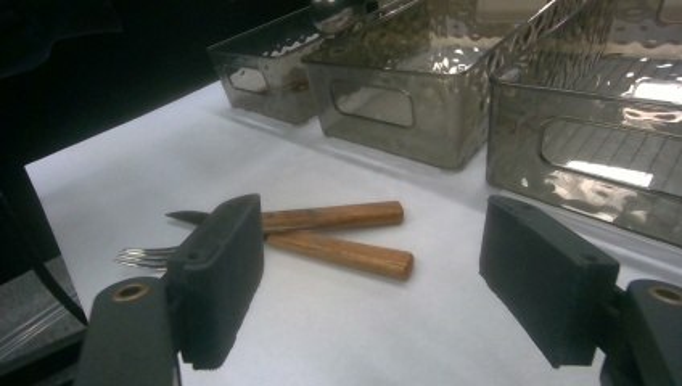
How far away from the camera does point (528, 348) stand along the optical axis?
160mm

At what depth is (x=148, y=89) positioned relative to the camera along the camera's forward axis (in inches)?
28.43

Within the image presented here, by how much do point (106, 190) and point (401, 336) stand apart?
0.337 m

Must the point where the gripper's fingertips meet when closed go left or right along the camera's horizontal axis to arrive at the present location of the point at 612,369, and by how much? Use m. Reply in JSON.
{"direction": "right", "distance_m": 0.043}

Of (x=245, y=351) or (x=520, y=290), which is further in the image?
(x=245, y=351)

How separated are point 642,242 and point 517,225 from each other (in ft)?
0.527

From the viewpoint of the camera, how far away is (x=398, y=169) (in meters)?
0.284

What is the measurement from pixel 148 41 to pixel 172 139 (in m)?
0.401

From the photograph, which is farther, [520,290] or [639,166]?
[639,166]

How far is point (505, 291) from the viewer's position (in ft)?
0.300

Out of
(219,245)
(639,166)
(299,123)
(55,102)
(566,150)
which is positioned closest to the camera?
(219,245)

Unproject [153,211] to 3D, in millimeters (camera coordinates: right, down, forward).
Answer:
(-166, 15, 311)

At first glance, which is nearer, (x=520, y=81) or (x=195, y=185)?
(x=520, y=81)

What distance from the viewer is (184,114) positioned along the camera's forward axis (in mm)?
480

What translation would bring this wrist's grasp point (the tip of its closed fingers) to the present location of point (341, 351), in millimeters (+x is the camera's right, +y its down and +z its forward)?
(-8, 72, 65)

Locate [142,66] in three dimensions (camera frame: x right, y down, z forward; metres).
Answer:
(-0.401, -0.259, 0.704)

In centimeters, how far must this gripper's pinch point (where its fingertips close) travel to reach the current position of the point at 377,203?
12.6

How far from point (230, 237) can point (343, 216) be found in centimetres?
15.8

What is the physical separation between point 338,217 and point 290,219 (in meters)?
0.033

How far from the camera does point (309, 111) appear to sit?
0.378m

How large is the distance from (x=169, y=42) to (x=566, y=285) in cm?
82.3

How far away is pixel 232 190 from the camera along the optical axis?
1.018ft

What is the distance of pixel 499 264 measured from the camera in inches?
3.71

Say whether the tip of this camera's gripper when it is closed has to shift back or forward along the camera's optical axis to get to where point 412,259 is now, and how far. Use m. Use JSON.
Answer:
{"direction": "forward", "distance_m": 0.092}

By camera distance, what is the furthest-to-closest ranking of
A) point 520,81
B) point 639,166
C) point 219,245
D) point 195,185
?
point 195,185
point 520,81
point 639,166
point 219,245

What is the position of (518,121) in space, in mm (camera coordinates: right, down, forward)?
(104, -42, 202)

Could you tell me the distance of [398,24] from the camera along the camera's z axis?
41.6 cm
